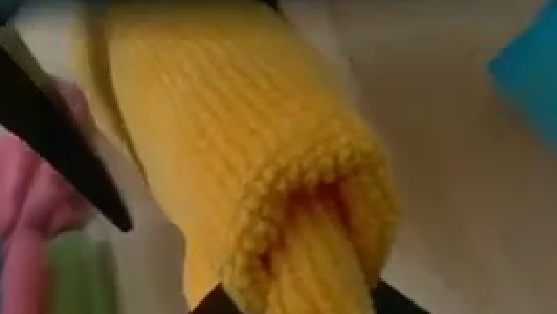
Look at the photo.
Q1. Need to know the nearer one: point <555, 189> or the orange towel at <308, 237>.
A1. The orange towel at <308, 237>.

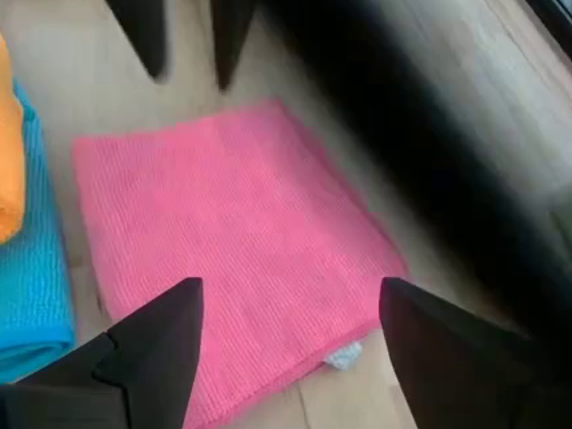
Q2. Need to know the nearer one: the pink towel at <222, 244> or point <464, 357>.
A2. Point <464, 357>.

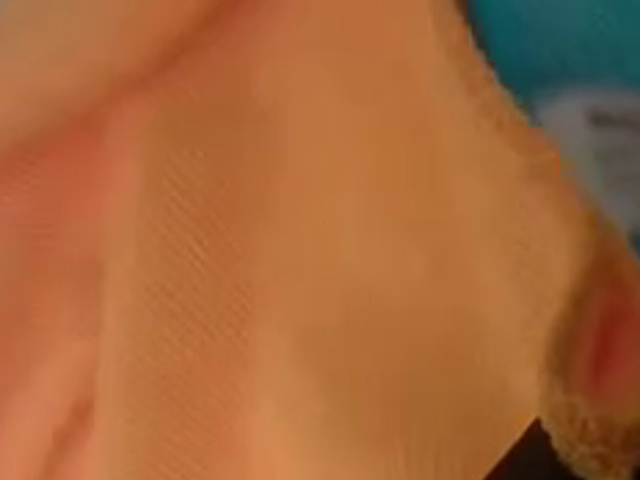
Q3. Need to know the nearer one: point <307, 144> or point <84, 81>.
A3. Point <307, 144>.

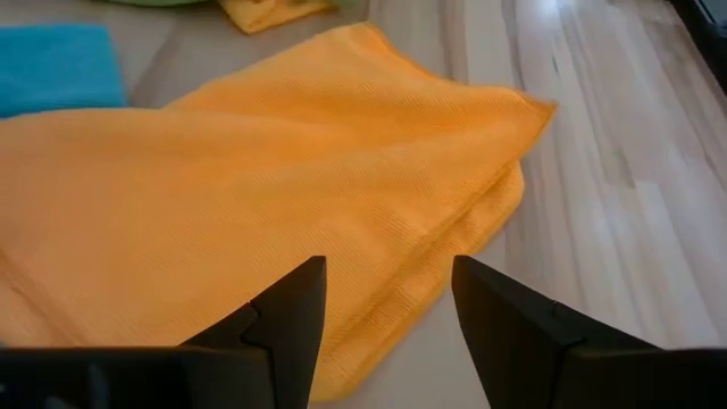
Q4. Need to know the nearer one: point <358, 106> or point <560, 124>.
A4. Point <358, 106>.

